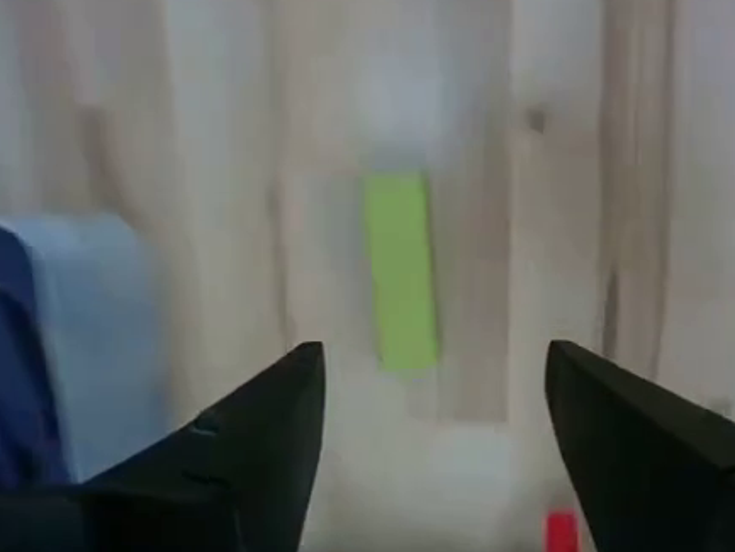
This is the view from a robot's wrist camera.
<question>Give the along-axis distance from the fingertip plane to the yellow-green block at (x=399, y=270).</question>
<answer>108 millimeters.</answer>
